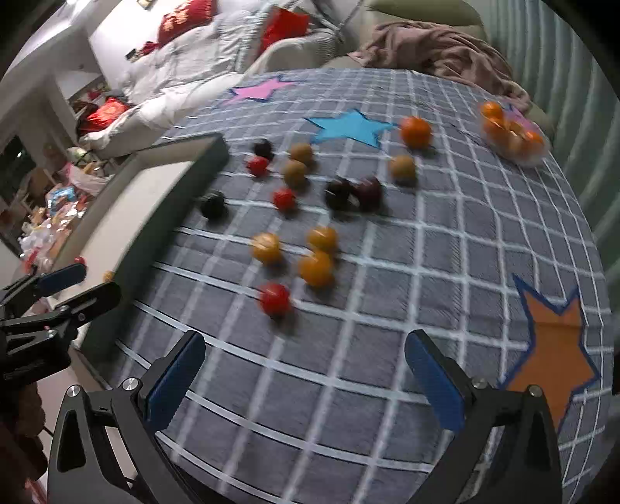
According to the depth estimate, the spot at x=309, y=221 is 19.5 cm from the camera.
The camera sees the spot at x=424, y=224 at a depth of 17.5 cm.
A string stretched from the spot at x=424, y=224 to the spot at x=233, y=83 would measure 121.3 cm.
